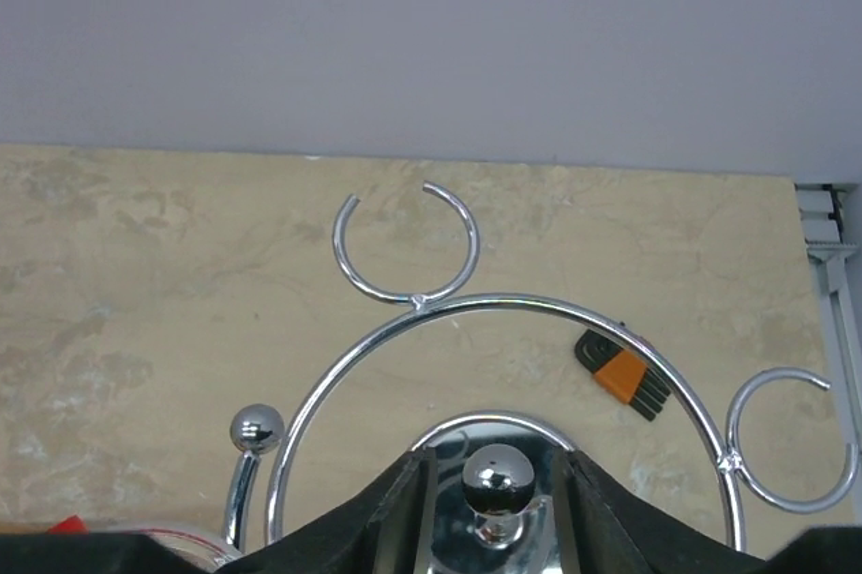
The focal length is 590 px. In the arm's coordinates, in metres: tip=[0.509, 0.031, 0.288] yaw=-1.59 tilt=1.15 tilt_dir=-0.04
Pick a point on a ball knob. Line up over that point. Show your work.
Ball knob: pixel (257, 423)
Going straight down, the gripper lands at: (475, 506)
Offset right in the picture: about -0.063 m
Offset up in the picture: about 0.006 m
Picture right, in the arm's axes = (cos(yaw), sin(yaw)) = (cos(-1.59), sin(-1.59)) = (-0.019, -1.000)
Picture up, in the arm's axes = (-sin(yaw), cos(yaw)) = (1.000, -0.019)
Move = offset right * picture right + offset up * picture up = -0.063 * (-0.019, -1.000) + 0.006 * (1.000, -0.019) = (0.007, 0.063) m
Goal = tip + move = (0.509, 0.031) + (0.007, 0.063) = (0.516, 0.094) m
Length of the move = sqrt(0.007^2 + 0.063^2) = 0.063 m
Lined up to begin with (within 0.02 m)? 0.063 >= 0.02, so no
